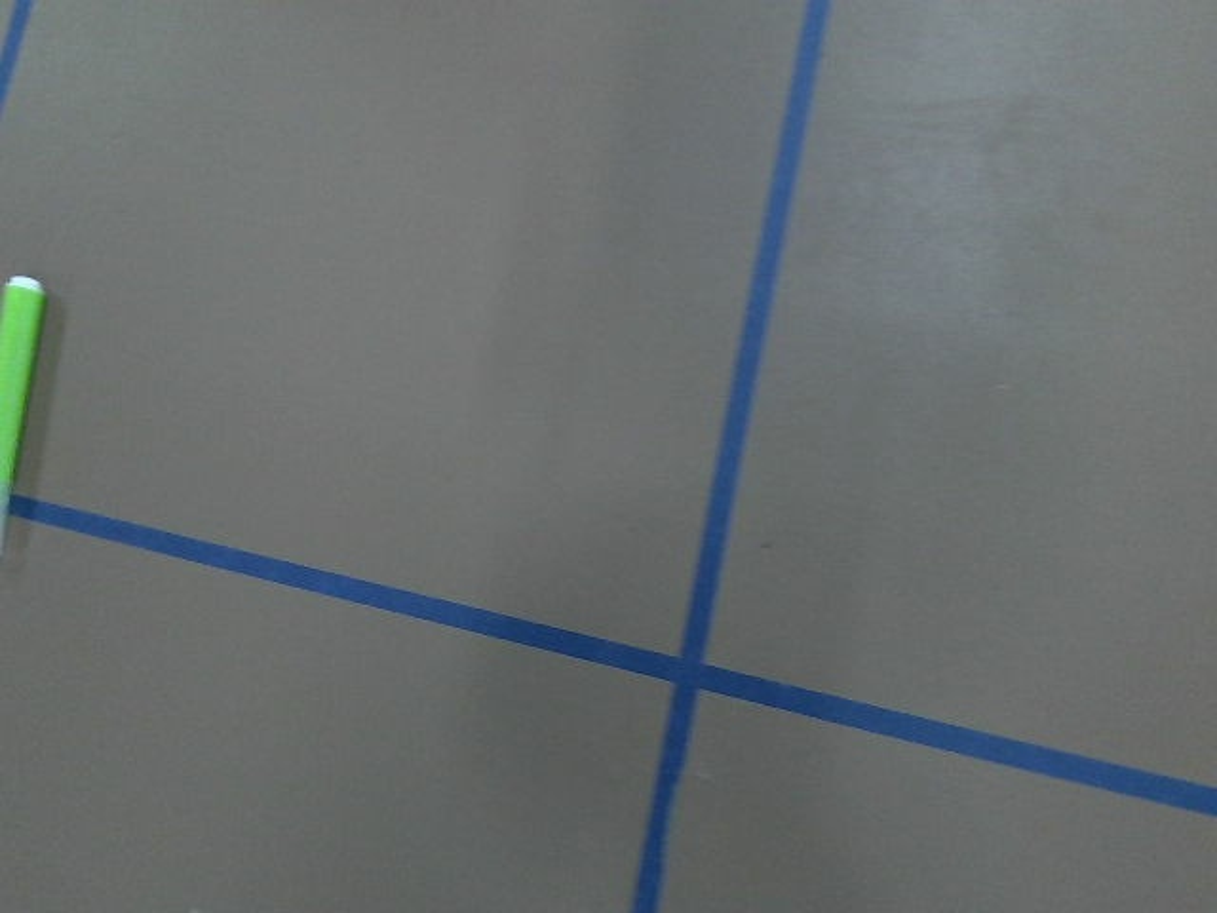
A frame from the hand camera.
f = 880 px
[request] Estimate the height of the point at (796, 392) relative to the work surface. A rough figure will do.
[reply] 0 millimetres.
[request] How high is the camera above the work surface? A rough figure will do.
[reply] 371 millimetres.
